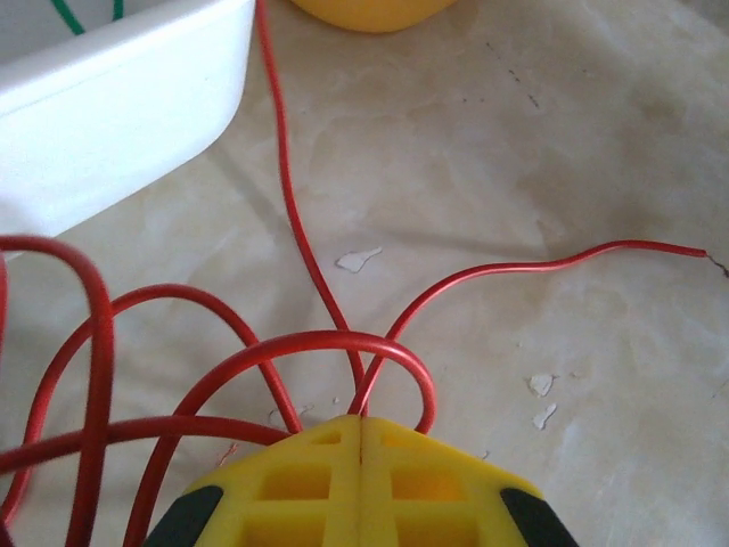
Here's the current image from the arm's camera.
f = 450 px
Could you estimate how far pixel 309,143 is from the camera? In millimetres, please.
156mm
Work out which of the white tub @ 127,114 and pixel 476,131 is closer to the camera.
the white tub @ 127,114
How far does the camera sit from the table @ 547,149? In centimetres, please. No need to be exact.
18cm
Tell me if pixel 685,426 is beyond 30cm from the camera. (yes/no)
no
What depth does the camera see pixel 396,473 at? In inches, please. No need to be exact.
3in
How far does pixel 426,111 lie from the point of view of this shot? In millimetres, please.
174mm
